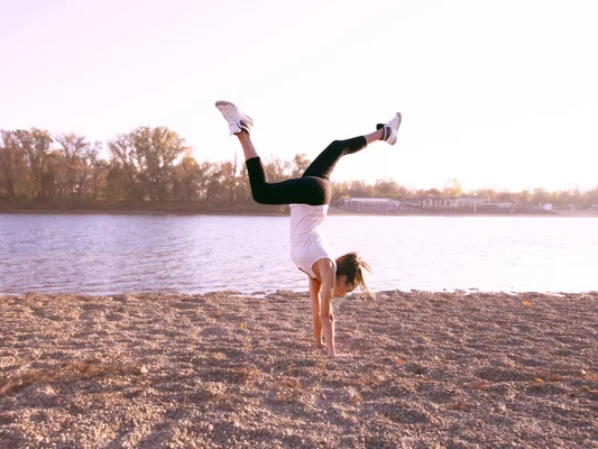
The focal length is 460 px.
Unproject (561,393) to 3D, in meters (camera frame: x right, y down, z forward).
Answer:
(2.35, 1.51, 4.15)

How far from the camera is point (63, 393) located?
151 inches

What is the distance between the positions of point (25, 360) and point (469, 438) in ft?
14.0

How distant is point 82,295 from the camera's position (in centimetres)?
988

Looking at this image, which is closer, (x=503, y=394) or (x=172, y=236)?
(x=503, y=394)

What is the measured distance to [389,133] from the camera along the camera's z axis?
5.09 meters

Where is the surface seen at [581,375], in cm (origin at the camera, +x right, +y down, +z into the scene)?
(282, 151, 463)

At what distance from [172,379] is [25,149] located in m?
81.7

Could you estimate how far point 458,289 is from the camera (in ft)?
41.8

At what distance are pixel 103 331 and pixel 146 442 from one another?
3552 mm

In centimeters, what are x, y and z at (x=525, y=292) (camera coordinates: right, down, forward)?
(582, 175, 1190)

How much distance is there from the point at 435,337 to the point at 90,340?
14.7ft

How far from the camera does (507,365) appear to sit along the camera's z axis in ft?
16.2

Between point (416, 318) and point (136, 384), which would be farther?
point (416, 318)

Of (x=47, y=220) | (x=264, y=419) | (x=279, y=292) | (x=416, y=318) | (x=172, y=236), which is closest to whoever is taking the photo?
(x=264, y=419)

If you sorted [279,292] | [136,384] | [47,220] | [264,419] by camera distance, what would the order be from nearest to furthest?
[264,419] → [136,384] → [279,292] → [47,220]

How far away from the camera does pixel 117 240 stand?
27797mm

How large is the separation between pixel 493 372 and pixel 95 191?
275 ft

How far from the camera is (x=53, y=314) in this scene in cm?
735

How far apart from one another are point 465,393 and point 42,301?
317 inches

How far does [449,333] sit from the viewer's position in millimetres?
6487

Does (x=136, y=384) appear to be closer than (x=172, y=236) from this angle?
Yes

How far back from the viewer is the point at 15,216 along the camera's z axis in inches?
2486
